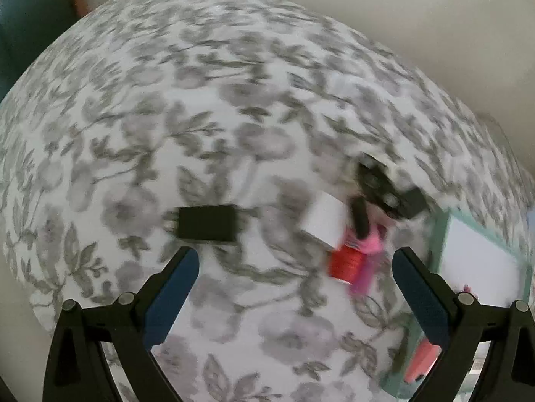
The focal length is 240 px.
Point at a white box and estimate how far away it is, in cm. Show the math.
Position in the image: (324, 222)
Opposite edges: (307, 208), (344, 230)
Apparent span = √((344 − 307)² + (230 − 208)²) = 43 px
Real span ≈ 4.0 cm
Depth = focal length × real span / apparent span = 240 × 4.0 / 43 = 22.3 cm
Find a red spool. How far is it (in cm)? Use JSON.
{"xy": [344, 261], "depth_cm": 20.5}
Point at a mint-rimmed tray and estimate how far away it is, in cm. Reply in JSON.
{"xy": [436, 245], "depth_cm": 23.4}
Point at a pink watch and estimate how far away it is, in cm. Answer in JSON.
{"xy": [371, 245], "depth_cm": 18.6}
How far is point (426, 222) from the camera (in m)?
0.26
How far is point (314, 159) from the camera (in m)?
0.26
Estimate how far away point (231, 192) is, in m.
0.23
